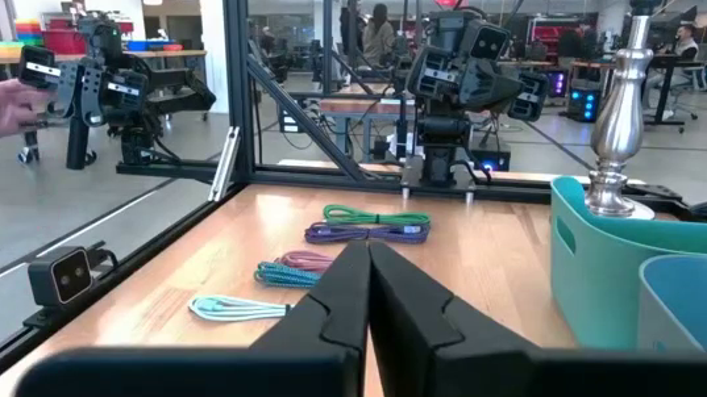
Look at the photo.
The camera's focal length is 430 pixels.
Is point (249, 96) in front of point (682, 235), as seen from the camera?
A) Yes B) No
B
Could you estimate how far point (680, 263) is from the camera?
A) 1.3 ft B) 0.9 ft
B
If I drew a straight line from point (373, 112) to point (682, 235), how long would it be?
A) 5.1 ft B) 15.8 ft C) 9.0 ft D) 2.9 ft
A
